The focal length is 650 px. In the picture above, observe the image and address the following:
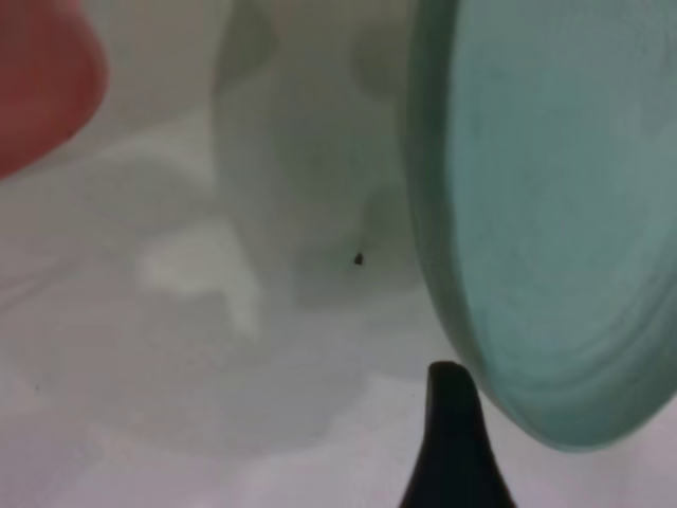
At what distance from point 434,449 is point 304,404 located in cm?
15.1

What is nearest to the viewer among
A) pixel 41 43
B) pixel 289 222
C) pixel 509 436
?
pixel 41 43

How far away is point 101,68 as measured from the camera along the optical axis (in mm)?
208

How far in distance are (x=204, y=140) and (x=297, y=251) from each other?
0.052 meters

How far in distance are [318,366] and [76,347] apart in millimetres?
85

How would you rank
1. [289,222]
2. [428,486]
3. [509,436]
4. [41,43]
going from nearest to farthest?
[428,486]
[41,43]
[289,222]
[509,436]

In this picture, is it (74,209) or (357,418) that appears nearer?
(74,209)

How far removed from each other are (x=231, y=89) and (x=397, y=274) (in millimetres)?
95

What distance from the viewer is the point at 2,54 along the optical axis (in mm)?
192

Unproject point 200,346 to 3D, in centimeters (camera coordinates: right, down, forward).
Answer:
(-5.0, 2.9, 22.5)

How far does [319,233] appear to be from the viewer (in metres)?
0.244

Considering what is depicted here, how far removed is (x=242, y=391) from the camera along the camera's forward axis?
23.2 centimetres

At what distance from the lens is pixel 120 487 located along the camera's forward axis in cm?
21.4

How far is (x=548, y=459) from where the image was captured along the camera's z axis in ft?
0.990

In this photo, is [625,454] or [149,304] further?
[625,454]

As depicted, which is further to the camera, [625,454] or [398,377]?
[625,454]

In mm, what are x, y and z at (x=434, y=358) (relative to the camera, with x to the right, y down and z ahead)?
(37, 40, 268)

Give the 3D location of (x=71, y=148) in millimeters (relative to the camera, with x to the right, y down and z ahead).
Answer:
(-86, -36, 206)

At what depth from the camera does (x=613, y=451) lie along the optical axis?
1.053ft

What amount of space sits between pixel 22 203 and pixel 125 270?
0.119 ft

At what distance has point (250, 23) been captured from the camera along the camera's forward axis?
0.231m

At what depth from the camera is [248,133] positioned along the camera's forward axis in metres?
0.231

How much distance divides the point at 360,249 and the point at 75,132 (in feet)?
0.353
